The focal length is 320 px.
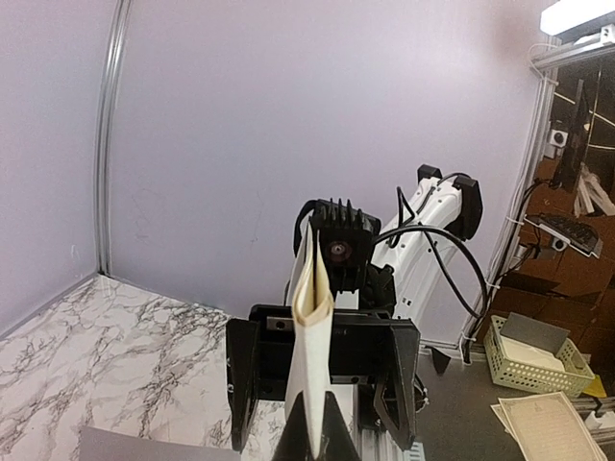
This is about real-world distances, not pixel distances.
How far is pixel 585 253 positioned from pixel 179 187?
3.018ft

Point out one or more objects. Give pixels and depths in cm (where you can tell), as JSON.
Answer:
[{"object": "letter", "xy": [312, 317]}, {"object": "envelope", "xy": [135, 447], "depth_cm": 31.2}]

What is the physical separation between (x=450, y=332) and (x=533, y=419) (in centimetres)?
31.2

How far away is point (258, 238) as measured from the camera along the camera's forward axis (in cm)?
74.4

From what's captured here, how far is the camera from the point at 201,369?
54.9cm

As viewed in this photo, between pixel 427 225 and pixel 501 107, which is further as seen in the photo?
pixel 501 107

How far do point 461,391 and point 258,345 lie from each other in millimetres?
604

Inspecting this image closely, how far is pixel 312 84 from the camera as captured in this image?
0.628 meters

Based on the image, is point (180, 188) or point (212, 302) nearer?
point (180, 188)

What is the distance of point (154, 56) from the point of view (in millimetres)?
640

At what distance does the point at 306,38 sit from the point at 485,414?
34.14 inches

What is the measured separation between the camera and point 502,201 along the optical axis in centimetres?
64.8

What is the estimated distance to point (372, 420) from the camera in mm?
495

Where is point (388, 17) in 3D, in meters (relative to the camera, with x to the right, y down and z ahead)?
(0.158, -0.461, 0.563)

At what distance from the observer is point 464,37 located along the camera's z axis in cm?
55.3

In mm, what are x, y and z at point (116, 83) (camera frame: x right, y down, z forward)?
(-506, -396, 664)

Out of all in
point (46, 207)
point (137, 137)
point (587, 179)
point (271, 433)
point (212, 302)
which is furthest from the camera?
point (587, 179)

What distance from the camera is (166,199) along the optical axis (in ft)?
2.440
